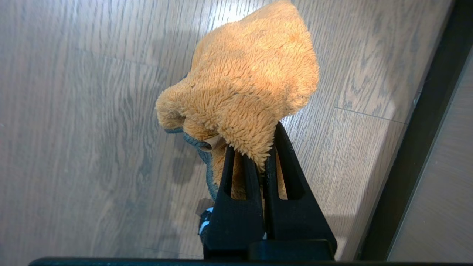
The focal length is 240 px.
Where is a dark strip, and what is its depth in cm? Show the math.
Location: (421, 140)
Edges: (407, 126), (434, 137)
Size in pixels = √((434 − 407)² + (137 − 126)²) = 29 px
Actual size ≈ 4.4 cm
Distance from the camera = focal length × actual size ÷ size in pixels = 240 × 4.4 ÷ 29 = 36.4 cm
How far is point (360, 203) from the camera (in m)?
0.396
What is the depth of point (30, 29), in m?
0.310
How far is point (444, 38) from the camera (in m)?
0.331
